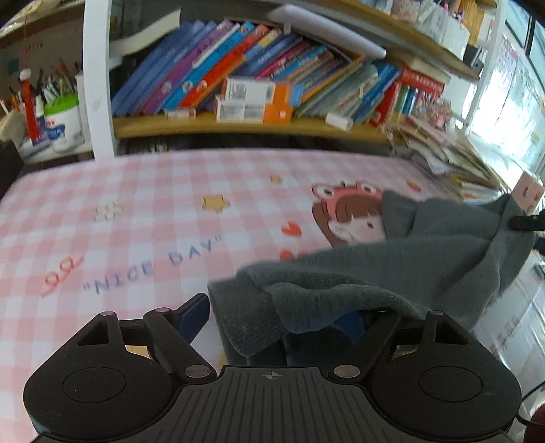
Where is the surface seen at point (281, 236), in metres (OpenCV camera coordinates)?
(0.009, 0.001, 0.285)

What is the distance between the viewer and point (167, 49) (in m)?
0.332

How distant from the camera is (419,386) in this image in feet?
0.157

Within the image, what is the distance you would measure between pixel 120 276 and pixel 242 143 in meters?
0.360

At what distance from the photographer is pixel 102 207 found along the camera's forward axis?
10.51 inches

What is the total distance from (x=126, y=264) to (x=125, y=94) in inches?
13.49

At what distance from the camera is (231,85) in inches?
14.50

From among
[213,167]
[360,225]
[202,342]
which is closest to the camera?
[202,342]

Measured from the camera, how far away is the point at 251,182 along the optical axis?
0.356m

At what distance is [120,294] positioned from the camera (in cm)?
19.4

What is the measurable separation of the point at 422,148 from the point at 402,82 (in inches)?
8.11

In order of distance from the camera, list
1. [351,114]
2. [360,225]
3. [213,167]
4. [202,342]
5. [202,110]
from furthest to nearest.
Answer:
[351,114], [202,110], [213,167], [360,225], [202,342]

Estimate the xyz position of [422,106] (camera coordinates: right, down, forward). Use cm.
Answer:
(40.2, -34.8, 53.8)

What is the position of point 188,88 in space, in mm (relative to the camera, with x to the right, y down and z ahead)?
(-155, -270, 391)

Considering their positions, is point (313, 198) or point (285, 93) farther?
point (285, 93)

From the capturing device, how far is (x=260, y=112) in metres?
0.423

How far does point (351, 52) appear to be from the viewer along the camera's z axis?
0.414m

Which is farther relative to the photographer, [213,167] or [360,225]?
[213,167]

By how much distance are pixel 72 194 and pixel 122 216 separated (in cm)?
11.2

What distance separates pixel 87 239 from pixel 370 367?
0.288m

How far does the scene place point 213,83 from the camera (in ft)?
1.316

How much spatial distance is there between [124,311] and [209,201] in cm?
17.1
